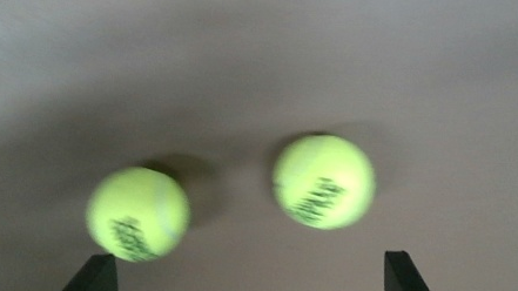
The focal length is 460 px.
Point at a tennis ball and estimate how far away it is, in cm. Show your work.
Pixel: (139, 208)
Edge pixels: (97, 188), (180, 240)
Apparent size = √((180 − 97)² + (240 − 188)²) = 98 px
True size ≈ 7.4 cm
Depth = focal length × true size / apparent size = 460 × 7.4 / 98 = 34.7 cm
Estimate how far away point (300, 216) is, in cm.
32.4
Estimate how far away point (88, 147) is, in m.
0.370
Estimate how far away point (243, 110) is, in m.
0.359
